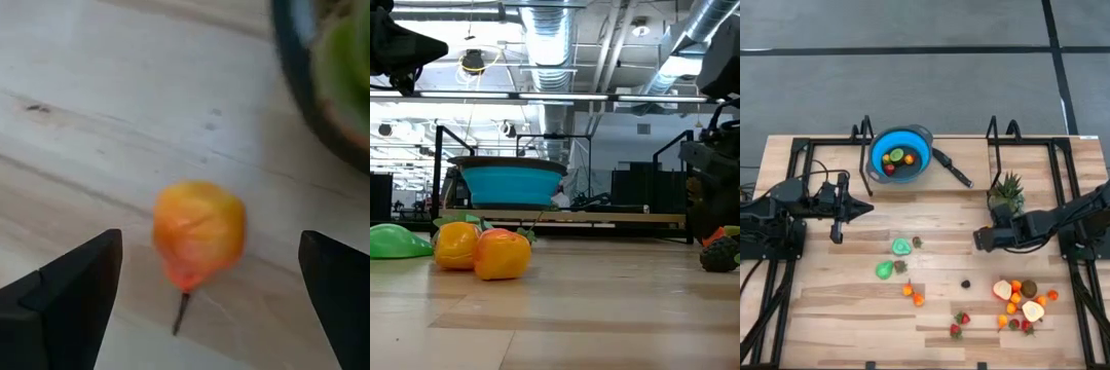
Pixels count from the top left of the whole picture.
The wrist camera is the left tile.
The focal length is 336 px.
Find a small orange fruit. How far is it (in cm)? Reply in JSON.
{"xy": [199, 233], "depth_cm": 9.6}
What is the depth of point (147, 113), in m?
0.132
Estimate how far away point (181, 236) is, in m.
0.097
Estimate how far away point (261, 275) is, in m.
0.117
